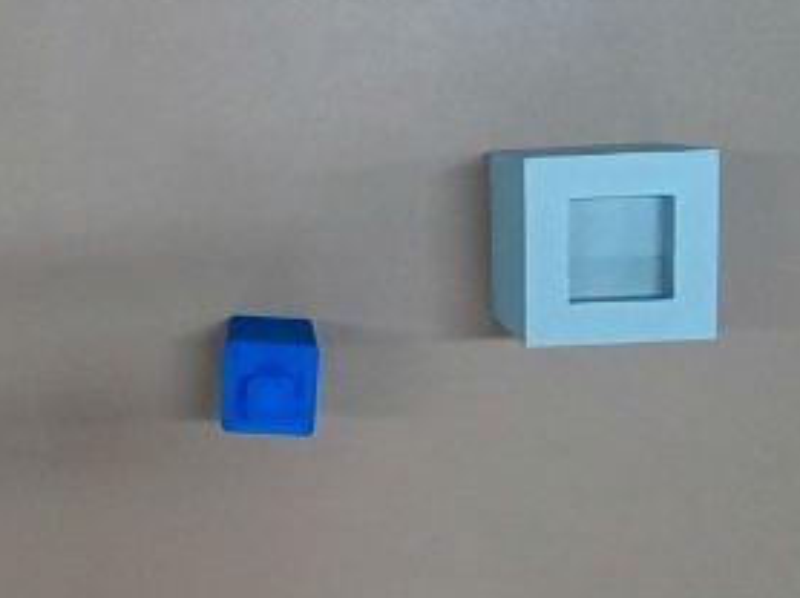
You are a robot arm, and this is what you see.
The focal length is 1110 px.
breadth of the blue block at (271,355): 4.6 cm
depth at the blue block at (271,355): 54.0 cm
